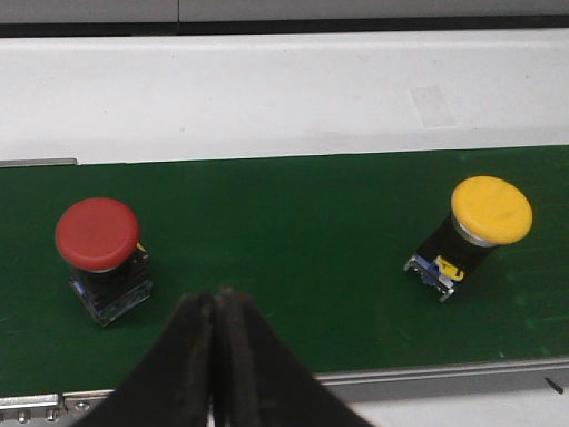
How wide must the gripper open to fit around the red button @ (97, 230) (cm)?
About 3.9 cm across.
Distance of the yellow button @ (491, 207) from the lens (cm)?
Roughly 27.4 cm from the viewpoint.
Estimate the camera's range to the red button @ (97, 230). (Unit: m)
0.263 m.
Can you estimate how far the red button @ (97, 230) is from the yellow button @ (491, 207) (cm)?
Roughly 19.5 cm in a straight line.
